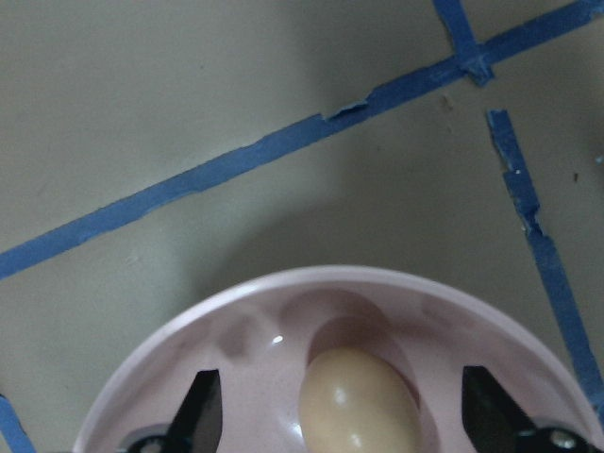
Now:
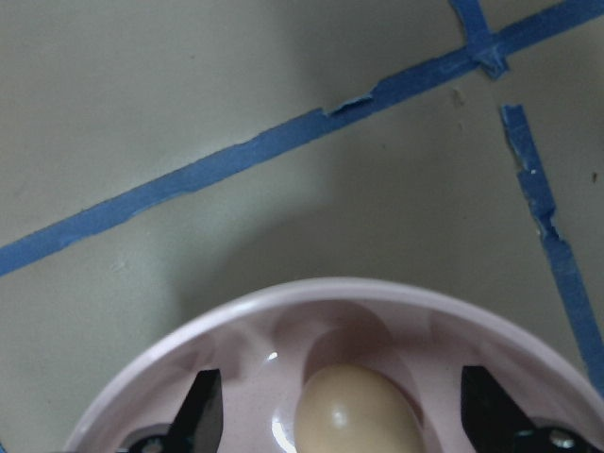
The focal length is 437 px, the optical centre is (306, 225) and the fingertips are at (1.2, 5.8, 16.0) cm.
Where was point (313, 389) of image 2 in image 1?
[316, 371]
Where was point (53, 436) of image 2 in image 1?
[68, 421]
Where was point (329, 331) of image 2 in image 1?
[331, 317]
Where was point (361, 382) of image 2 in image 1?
[362, 365]
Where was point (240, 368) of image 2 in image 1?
[246, 350]
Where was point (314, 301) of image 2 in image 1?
[318, 283]
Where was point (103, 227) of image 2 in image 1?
[118, 224]
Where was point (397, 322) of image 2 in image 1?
[394, 311]
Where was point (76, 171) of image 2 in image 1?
[94, 172]
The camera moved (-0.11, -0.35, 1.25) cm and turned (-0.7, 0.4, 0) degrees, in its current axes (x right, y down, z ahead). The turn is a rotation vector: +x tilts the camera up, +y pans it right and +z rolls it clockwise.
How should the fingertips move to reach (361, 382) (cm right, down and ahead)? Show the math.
In image 1: (362, 365)
Lens distortion: small
With the camera's turn undone = (362, 365) rotated by (0.7, -0.4, 0) degrees = (359, 359)
Shift in y = 359 - 382 = -23 px
Pixels from centre = 359 - 225 = 134 px
Depth = (focal length * move down - pixels from centre * move ahead) / shift = (437 * (-0.35) - 134 * 1.25) / (-23) = (-152.95 - 167.5) / (-23) = -320.45 / (-23) = 13.9 cm
Right of the camera = (x - centre x) * depth / focal length = (361 - 306) * 13.9 / 437 = 1.7 cm
Down from the camera = (y - centre y) * depth / focal length = (382 - 225) * 13.9 / 437 = 5.0 cm
From the fingertips = (right, down, depth) - fingertips = (1.7, 5.0, 13.9) - (1.2, 5.8, 16.0) = (0.5, -0.8, -2.1) cm
Between the fingers? maybe
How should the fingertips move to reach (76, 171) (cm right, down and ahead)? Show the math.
In image 1: (94, 172)
Lens distortion: small
With the camera's turn undone = (94, 172) rotated by (0.7, -0.4, 0) degrees = (90, 166)
Shift in x = 90 - 76 = 14 px
Pixels from centre = 90 - 306 = -216 px
Depth = (focal length * move right - pixels from centre * move ahead) / shift = (437 * (-0.11) - (-216) * 1.25) / 14 = (-48.07 - (-270)) / 14 = 221.93 / 14 = 15.9 cm
Right of the camera = (x - centre x) * depth / focal length = (76 - 306) * 15.9 / 437 = -8.4 cm
Down from the camera = (y - centre y) * depth / focal length = (171 - 225) * 15.9 / 437 = -2.0 cm
From the fingertips = (right, down, depth) - fingertips = (-8.4, -2.0, 15.9) - (1.2, 5.8, 16.0) = (-9.6, -7.8, -0.1) cm
Between the fingers? no
